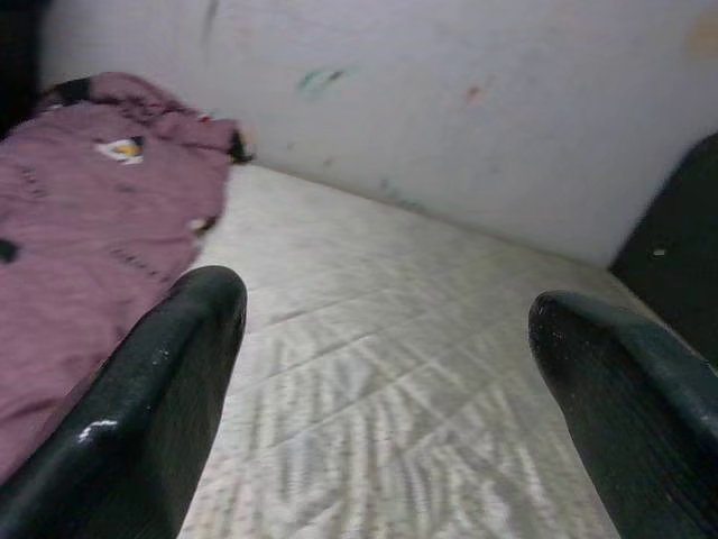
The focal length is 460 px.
[request] How far back from the lens is the point at (28, 142)? A rough figure will do.
[reply] 88 centimetres
[request] So how far away from us is the point at (371, 295) in this picture? A rough figure will do.
[reply] 87 centimetres
[request] Which is farther from the spot the photo was taken from, the point at (637, 331) or the point at (482, 298)?
[reply] The point at (482, 298)
[request] I'd like to know the distance between the point at (637, 331) and the point at (371, 295). A rough figure will do.
[reply] 80 centimetres
